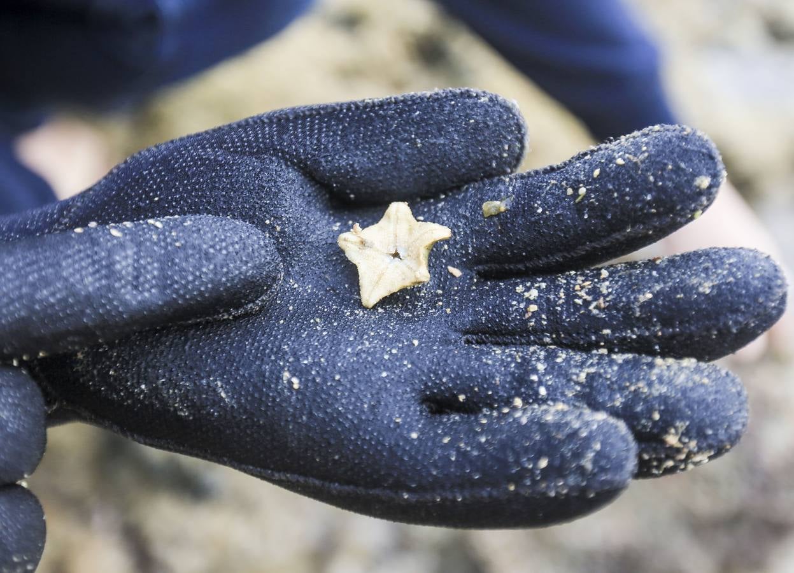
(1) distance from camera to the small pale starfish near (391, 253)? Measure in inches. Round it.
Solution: 8
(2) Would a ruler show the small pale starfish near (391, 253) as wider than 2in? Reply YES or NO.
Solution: NO
